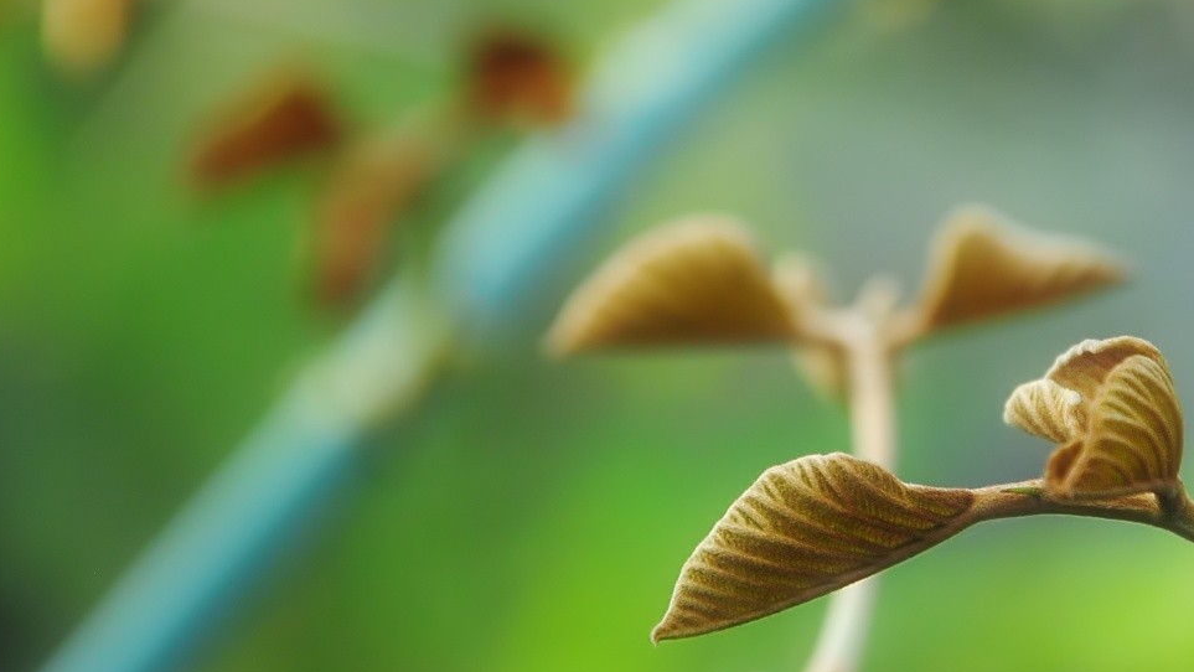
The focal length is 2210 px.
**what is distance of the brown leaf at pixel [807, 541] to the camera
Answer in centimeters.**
14.1 cm

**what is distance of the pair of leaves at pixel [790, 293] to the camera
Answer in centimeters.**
19.9 cm

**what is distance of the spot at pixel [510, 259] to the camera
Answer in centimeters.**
29.8 cm

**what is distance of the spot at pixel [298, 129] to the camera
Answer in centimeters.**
27.5 cm

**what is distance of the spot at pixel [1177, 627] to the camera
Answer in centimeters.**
40.5 cm

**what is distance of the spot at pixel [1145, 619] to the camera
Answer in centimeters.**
41.4 cm

